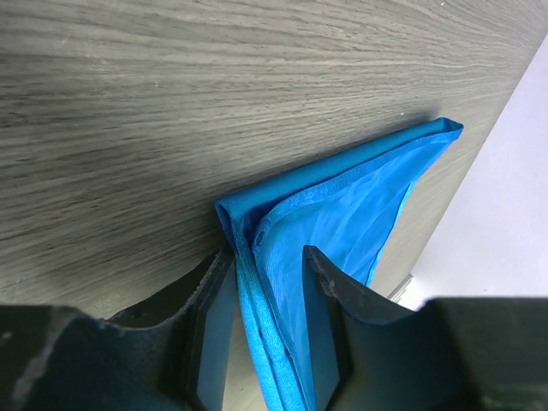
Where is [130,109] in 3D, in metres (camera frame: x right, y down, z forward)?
(-0.038, -0.026, 0.087)

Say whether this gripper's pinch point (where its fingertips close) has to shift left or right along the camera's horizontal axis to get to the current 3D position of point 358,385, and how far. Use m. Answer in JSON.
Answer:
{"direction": "right", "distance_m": 0.019}

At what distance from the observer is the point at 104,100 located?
81 mm

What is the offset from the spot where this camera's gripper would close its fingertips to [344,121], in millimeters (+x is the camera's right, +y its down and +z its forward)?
(39, -63, 23)

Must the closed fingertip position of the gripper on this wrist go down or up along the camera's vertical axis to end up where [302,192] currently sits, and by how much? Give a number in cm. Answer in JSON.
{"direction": "up", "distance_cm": 2.5}

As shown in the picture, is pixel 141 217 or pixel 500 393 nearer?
pixel 500 393

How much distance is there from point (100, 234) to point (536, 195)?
2.198 ft

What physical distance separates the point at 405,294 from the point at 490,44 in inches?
24.54

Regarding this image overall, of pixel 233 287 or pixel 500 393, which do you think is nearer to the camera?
pixel 500 393

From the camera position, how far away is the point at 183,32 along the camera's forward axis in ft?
0.285

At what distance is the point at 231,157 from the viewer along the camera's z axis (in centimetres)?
12.5

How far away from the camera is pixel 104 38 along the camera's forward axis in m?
0.074

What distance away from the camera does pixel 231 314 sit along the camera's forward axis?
131 millimetres

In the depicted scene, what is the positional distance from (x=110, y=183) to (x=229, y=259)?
0.163 feet

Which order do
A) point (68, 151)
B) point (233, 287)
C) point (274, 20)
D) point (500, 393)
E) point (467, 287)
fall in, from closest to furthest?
point (500, 393) < point (68, 151) < point (274, 20) < point (233, 287) < point (467, 287)

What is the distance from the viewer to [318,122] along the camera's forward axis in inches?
6.10

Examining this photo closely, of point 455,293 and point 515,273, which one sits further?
point 455,293

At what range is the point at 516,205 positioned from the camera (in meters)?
0.579

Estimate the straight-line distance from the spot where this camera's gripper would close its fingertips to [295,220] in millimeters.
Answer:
24

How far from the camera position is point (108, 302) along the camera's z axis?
11.6cm

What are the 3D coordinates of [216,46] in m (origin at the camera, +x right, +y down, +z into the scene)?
(-0.017, -0.046, 0.096)

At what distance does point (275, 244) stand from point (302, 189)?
2.8 cm

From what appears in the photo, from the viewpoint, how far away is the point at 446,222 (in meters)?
0.669

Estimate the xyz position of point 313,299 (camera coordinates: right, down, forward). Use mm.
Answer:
(12, 27, 100)

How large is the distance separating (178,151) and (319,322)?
0.066m

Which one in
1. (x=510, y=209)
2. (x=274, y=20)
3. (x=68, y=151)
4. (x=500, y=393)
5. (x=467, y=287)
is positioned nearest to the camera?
(x=500, y=393)

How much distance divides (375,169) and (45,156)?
0.535 feet
